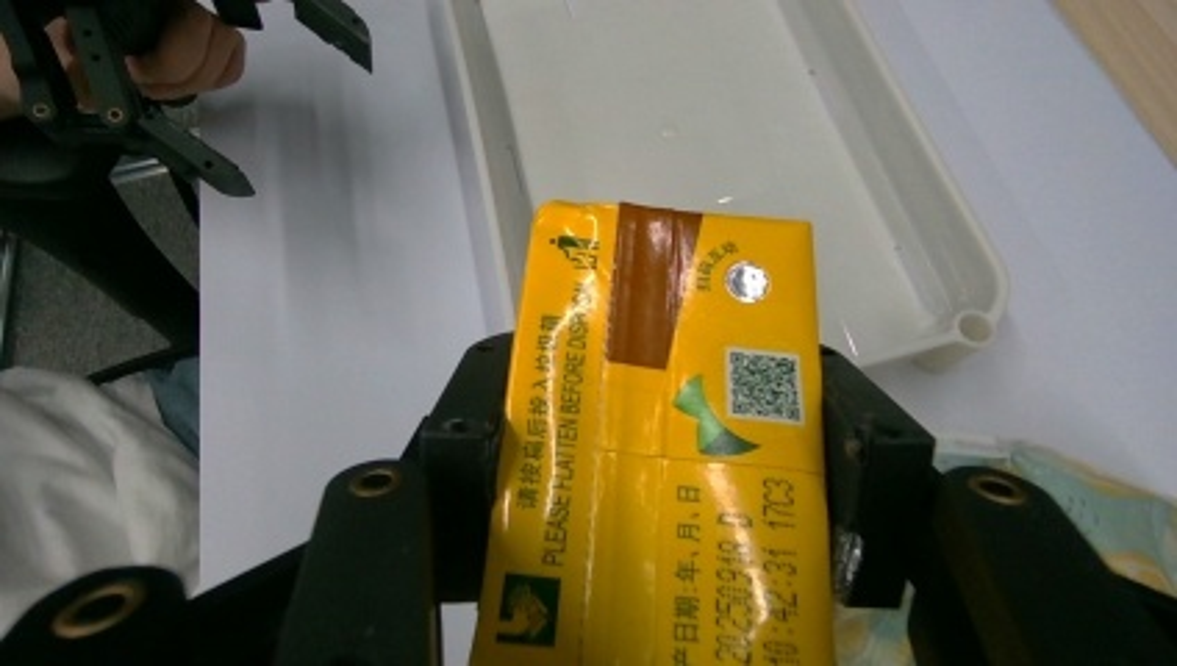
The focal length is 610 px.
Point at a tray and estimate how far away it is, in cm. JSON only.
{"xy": [698, 104], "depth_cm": 34.0}
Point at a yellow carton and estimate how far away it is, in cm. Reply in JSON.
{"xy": [659, 553], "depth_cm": 7.4}
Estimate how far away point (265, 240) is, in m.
0.336
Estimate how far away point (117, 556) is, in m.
0.347
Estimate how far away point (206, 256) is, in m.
0.335
